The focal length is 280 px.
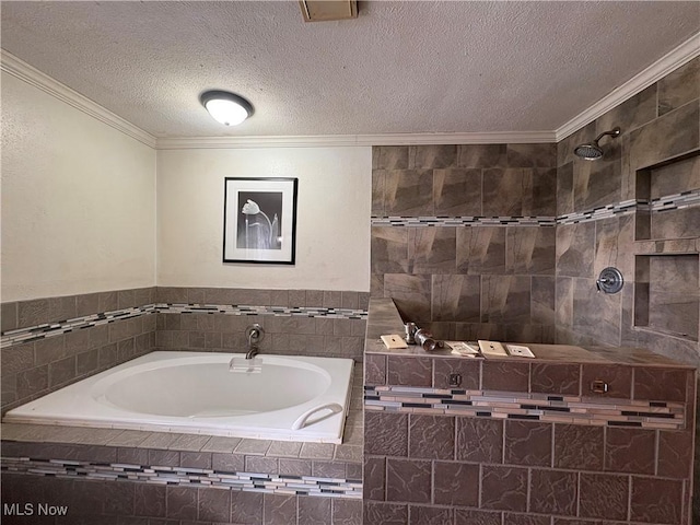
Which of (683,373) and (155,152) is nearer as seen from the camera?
(683,373)

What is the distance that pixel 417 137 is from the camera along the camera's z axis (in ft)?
6.86

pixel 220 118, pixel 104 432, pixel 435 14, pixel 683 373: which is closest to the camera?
pixel 683 373

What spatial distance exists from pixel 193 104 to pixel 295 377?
1914mm

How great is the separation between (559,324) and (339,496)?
1.80 metres

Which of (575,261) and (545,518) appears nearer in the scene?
(545,518)

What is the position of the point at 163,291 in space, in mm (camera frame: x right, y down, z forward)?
(-1507, 234, 2289)

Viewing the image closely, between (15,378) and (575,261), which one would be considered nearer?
(15,378)

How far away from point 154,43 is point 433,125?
1.59m

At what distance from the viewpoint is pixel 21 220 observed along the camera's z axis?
1.41 m

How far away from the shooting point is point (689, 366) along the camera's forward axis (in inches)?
34.3

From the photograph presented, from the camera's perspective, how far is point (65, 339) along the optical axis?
5.38 ft

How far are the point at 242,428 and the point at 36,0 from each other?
1827 mm

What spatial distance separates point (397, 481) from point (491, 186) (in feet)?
6.34

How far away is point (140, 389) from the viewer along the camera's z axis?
189 centimetres

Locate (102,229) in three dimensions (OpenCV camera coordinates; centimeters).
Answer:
(-161, -22, 184)

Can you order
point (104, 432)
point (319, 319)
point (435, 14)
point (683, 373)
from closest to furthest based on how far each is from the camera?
1. point (683, 373)
2. point (435, 14)
3. point (104, 432)
4. point (319, 319)

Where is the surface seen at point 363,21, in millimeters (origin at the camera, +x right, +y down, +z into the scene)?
(52, -923, 1084)

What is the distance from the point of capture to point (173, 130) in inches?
83.4

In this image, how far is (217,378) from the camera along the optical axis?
212 cm

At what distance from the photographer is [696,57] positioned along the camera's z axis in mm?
1151

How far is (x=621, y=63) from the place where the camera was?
1293mm

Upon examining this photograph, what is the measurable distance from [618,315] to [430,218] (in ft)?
3.93
